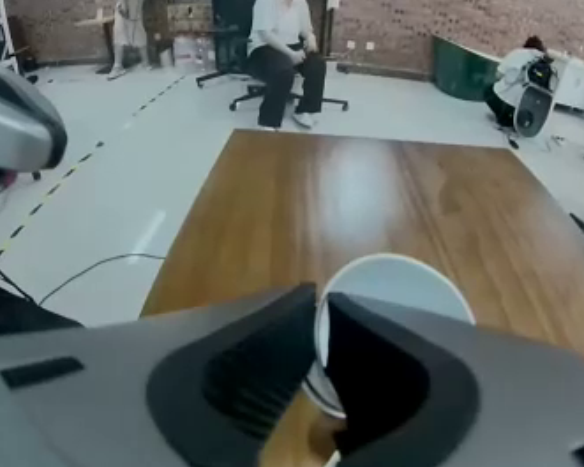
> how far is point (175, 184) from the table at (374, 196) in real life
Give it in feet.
5
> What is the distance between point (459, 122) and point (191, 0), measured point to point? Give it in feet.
11
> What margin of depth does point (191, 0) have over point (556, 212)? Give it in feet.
7
